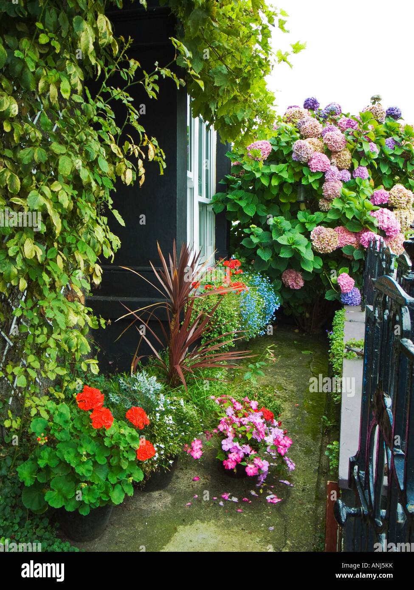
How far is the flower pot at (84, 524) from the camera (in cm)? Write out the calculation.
Opposite edges: (56, 516), (111, 512)
Physical size: about 25.5 cm
Size in the image = sqrt((111 - 56)^2 + (516 - 512)^2) = 55 px
Focal length: about 450 px
Depth = focal length * physical size / size in the image = 450 * 25.5 / 55 = 208.6 cm
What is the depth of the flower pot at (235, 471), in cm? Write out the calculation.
Opposite edges: (220, 469), (246, 473)
Physical size: about 15.1 cm
Size in the image = sqrt((246 - 220)^2 + (473 - 469)^2) = 26 px
Depth = focal length * physical size / size in the image = 450 * 15.1 / 26 = 261.3 cm
